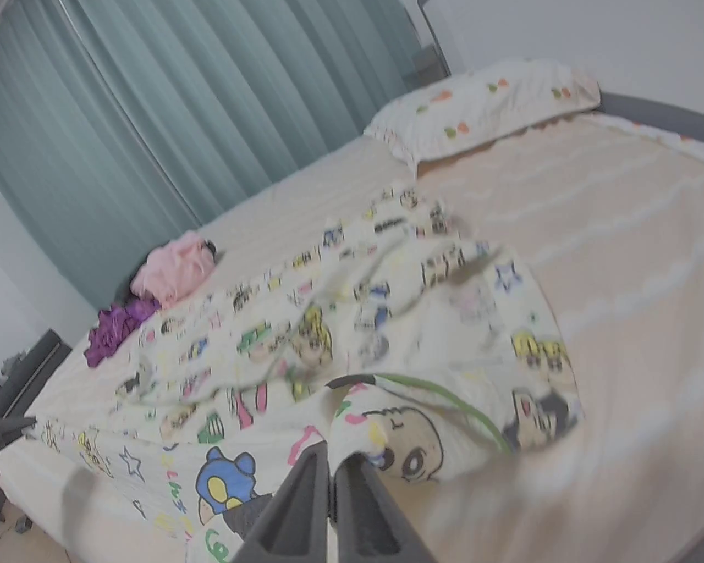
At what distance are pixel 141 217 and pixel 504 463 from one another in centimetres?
221.7

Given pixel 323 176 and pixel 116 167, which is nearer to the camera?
pixel 323 176

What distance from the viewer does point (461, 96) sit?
455 mm

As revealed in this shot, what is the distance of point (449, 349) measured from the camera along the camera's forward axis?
0.178 meters

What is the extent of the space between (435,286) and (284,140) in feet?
5.118

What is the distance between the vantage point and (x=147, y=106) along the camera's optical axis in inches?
50.66

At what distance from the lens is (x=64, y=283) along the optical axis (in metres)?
1.816

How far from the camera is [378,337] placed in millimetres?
213

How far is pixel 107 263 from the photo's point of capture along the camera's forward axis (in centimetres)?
178.2

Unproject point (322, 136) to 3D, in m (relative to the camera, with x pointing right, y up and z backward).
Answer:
(-0.153, 0.812, -1.497)

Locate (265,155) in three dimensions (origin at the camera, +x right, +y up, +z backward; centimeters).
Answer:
(-48.6, 72.9, -152.1)

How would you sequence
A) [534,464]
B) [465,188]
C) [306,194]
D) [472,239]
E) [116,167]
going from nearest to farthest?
[534,464]
[472,239]
[465,188]
[306,194]
[116,167]

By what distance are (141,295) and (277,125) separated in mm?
1236

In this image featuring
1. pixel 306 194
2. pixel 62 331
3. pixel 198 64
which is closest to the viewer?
pixel 306 194

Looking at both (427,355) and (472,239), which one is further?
(472,239)

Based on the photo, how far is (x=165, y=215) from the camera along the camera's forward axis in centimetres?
164.6

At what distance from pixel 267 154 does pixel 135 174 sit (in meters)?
0.920

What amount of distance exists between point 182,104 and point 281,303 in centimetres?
167.7

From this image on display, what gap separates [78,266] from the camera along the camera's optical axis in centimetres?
177.7

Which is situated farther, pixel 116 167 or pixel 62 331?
pixel 62 331

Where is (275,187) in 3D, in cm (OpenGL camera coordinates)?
(-33.5, 42.5, -121.5)

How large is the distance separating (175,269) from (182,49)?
149.7cm

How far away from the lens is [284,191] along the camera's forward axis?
1011 mm
